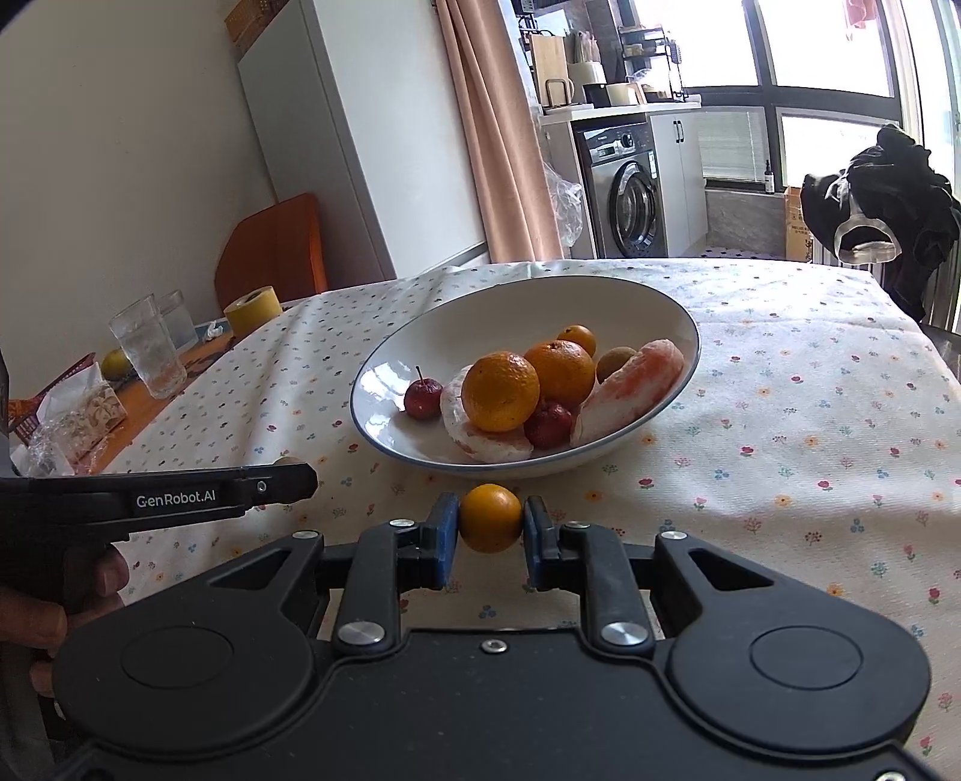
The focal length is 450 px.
What would you say the width of the orange seen at x=502, y=388 is in m? Round it. Answer: 0.04m
I want to know how far the white ceramic bowl is from the camera. Measure in m. Round it. Answer: 0.33m
How much distance separates the camera from the orange seen at x=502, y=388 in m? Round it. Answer: 0.21m
How far does the white ceramic bowl seen at x=515, y=315 sit from the orange seen at x=502, y=388 in m? Round it. Answer: 0.14m
